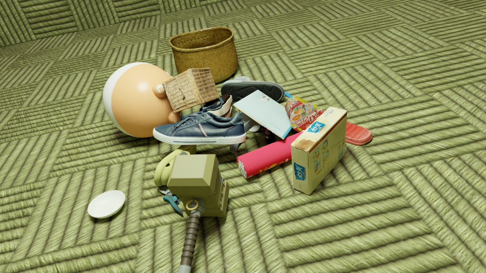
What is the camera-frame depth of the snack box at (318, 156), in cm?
93.8
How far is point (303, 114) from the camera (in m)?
1.071
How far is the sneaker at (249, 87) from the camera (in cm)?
139.7
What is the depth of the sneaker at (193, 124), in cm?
105.6
